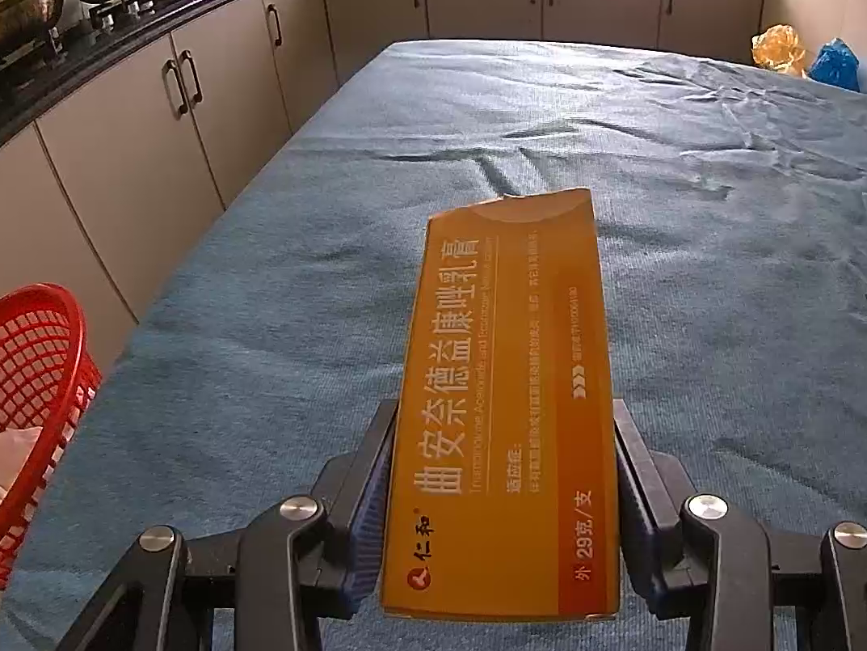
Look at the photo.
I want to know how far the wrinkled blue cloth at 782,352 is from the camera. Approx. 189 millimeters.
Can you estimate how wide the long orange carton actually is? Approx. 41 millimeters.
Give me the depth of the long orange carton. Approx. 82 millimeters.
